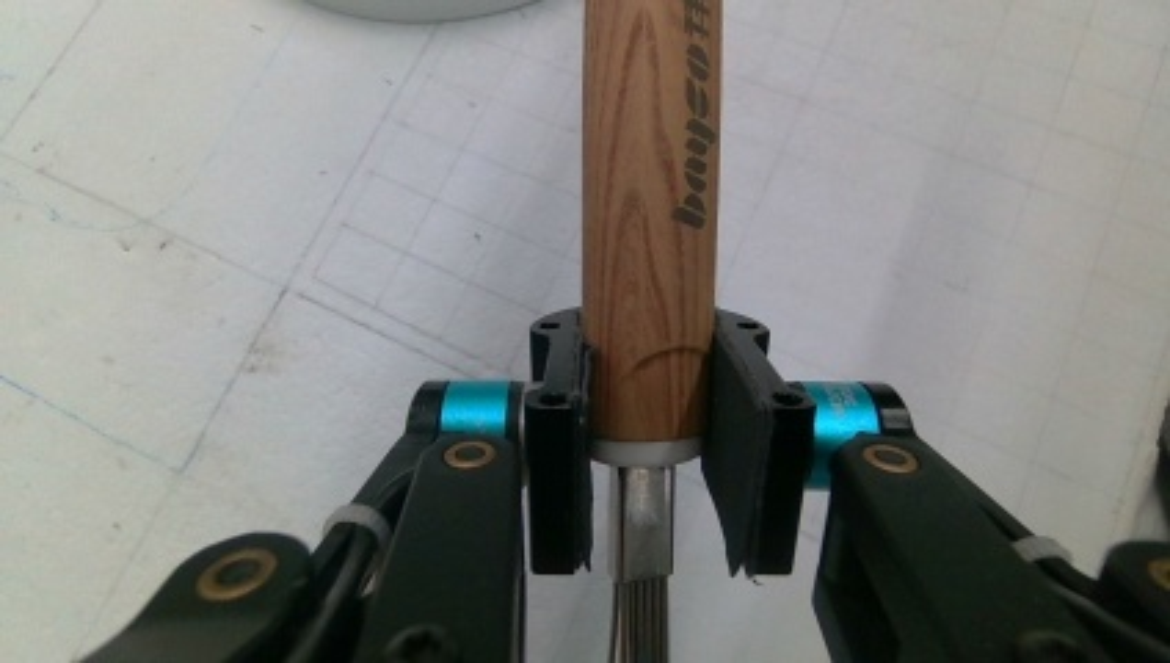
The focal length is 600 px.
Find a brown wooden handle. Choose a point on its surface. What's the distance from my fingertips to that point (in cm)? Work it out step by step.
Where the fingertips would meet: pixel (636, 371), depth ~ 11.4 cm
Brown wooden handle: pixel (652, 37), depth ~ 8.5 cm
Forward = object depth - fingertip depth = 8.5 - 11.4 = -2.9 cm
Right of the fingertips ~ 0.0 cm
Down from the fingertips ~ -4.9 cm
Total distance = sqrt(forward**2 + right**2 + down**2) = sqrt((-2.9)**2 + 0.0**2 + (-4.9)**2) = 5.7 cm
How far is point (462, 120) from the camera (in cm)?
19.9
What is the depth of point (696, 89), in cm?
8.7
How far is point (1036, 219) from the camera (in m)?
0.178
